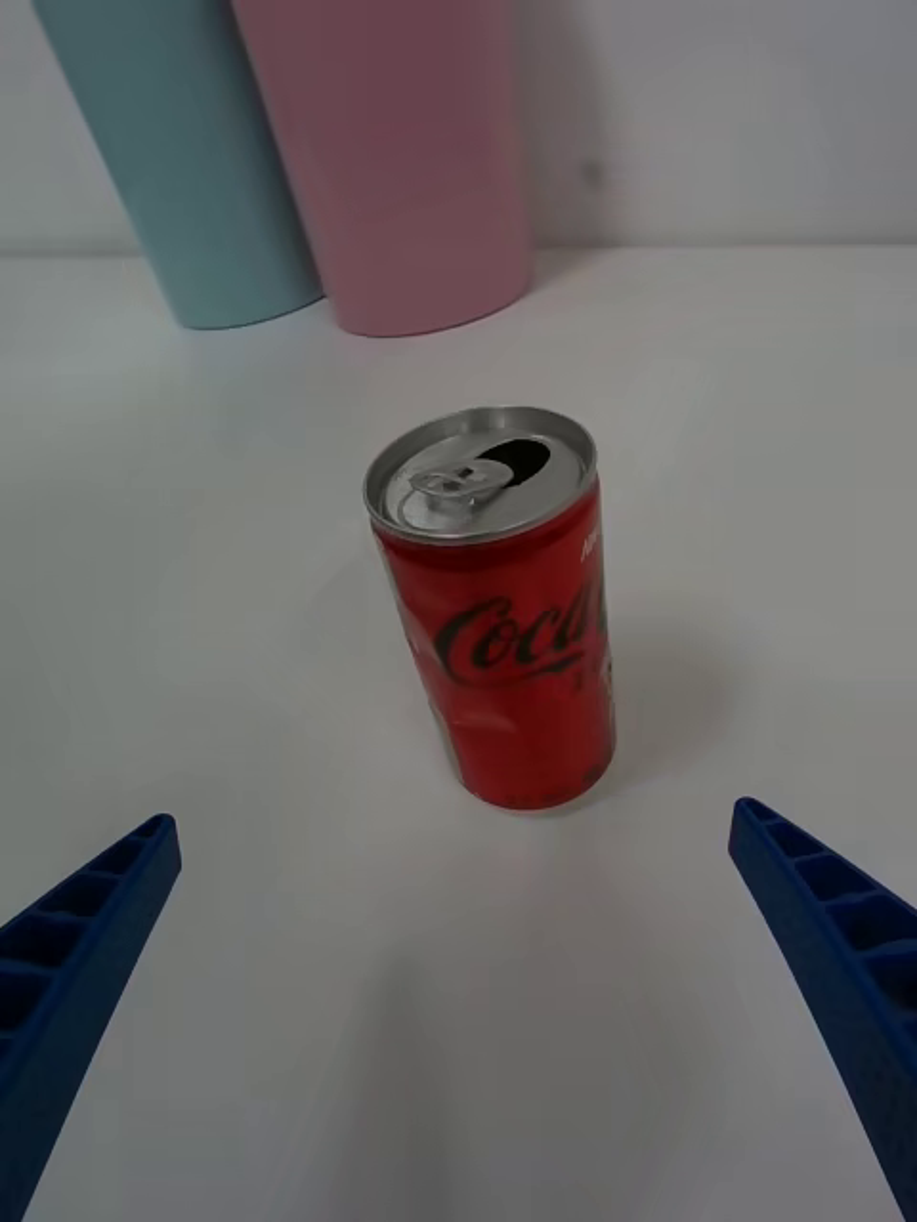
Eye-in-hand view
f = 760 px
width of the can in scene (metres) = 0.048
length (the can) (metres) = 0.110
